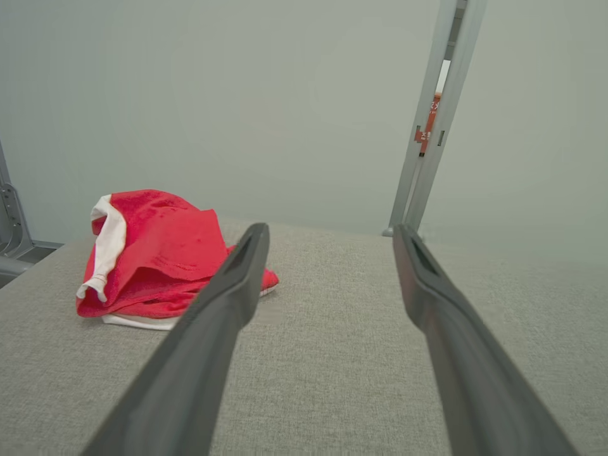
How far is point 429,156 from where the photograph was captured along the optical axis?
0.700 meters

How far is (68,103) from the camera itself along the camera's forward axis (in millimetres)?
702

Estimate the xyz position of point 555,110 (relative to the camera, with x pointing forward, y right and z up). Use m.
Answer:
(0.628, 0.550, 0.258)

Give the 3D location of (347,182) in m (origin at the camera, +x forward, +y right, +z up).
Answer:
(0.749, 0.107, 0.112)

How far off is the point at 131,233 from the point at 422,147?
0.613 meters

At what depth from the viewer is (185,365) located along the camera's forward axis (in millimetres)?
64

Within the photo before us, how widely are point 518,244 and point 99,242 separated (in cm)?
89.6

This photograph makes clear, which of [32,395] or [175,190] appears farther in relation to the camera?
[175,190]

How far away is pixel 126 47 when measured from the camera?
642 millimetres

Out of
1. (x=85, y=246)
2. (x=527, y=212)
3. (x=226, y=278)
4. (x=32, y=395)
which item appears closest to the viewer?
(x=226, y=278)

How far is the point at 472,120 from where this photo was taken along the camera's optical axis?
655 mm

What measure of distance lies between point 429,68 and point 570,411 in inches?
24.65

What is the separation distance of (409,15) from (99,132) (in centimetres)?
72.8

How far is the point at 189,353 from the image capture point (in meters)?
0.066

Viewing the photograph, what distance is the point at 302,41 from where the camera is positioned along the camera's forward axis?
61.8 cm

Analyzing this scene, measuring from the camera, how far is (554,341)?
0.971ft

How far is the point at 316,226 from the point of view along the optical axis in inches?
31.82

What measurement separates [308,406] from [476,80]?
2.271 feet

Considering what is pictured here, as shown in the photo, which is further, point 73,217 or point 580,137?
point 73,217

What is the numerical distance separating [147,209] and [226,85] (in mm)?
405

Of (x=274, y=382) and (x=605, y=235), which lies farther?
(x=605, y=235)

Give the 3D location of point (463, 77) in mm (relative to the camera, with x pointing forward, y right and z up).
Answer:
(620, 337, 318)

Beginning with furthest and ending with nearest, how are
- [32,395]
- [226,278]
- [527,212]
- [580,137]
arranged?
[527,212] > [580,137] > [32,395] > [226,278]
